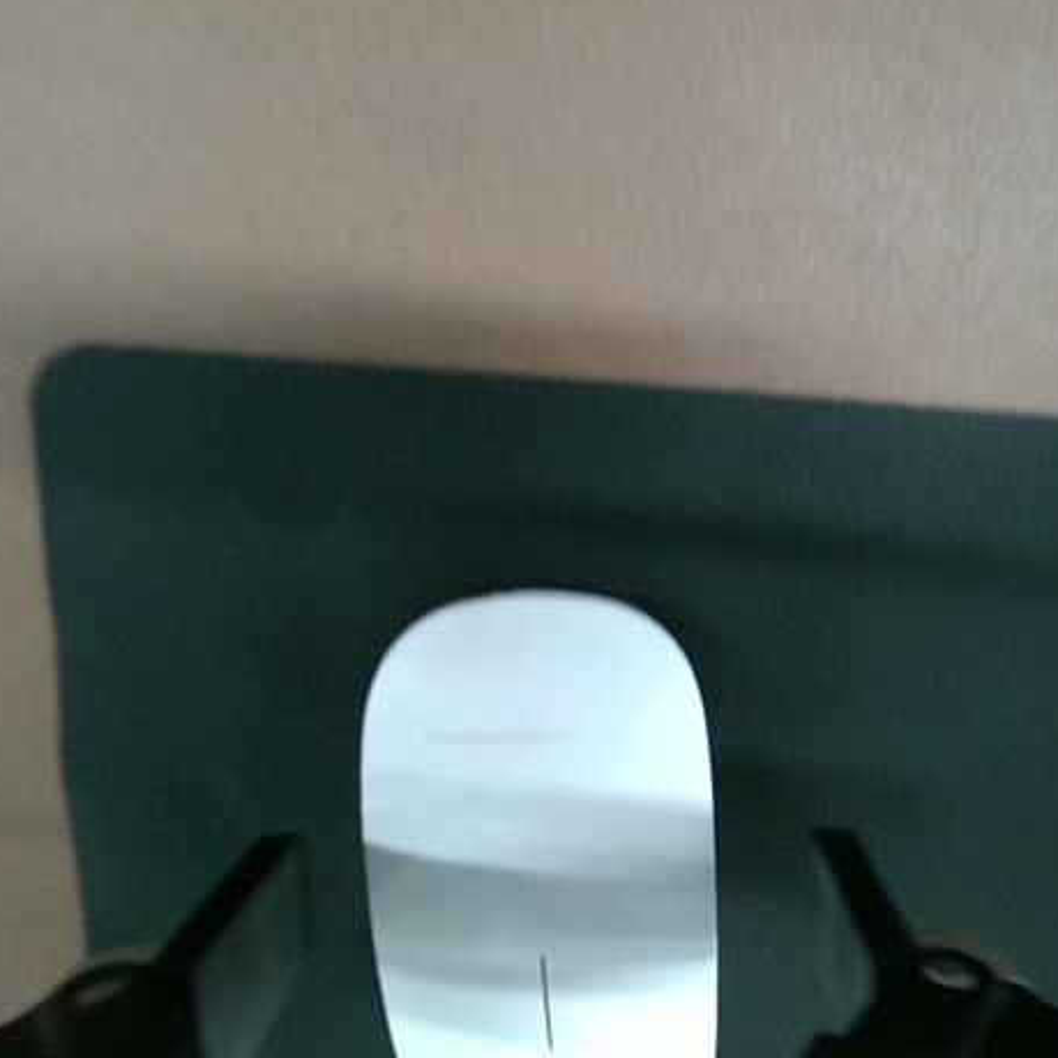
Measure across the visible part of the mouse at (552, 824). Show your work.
Physical size: about 5.8 cm
Opposite edges: (363, 824), (713, 824)
Apparent size = 713 - 363 = 350 px
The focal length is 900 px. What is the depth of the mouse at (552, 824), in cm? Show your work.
Distance from the camera = focal length * physical size / apparent size = 900 * 5.8 / 350 = 14.9 cm
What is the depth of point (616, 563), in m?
0.152
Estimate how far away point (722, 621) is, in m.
0.154
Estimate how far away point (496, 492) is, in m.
0.150
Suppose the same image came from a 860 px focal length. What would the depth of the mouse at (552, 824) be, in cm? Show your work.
Distance from the camera = focal length * physical size / apparent size = 860 * 5.8 / 350 = 14.3 cm
